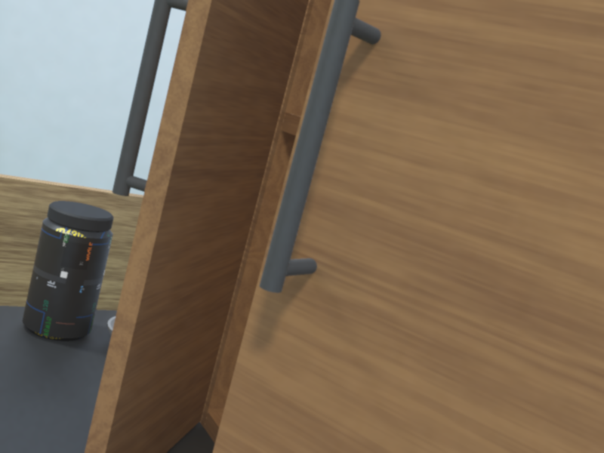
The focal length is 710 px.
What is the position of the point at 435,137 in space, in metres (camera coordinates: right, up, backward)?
(0.060, 0.041, -0.324)

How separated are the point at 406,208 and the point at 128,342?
0.684ft

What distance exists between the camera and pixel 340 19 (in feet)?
1.022

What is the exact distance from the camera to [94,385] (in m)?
0.665

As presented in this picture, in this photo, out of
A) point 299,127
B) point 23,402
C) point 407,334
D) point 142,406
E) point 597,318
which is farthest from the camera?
point 23,402

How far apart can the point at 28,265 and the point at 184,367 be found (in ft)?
1.750

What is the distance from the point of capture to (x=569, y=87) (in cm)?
29.2

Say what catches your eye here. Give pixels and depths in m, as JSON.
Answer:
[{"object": "jar", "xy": [68, 271], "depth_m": 0.720}]

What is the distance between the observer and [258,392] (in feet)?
1.244

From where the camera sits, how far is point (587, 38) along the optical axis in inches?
11.34

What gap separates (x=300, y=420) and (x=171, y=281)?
0.511 ft

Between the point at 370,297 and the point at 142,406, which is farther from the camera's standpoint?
the point at 142,406

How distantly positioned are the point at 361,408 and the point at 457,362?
2.20 inches

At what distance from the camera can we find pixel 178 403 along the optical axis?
1.870ft

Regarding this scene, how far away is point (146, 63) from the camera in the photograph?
1.469 ft

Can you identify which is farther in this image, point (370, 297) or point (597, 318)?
point (370, 297)

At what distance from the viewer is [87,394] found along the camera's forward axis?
64.4 centimetres

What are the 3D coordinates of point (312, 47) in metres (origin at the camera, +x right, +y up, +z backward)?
(0.009, 0.148, -0.588)
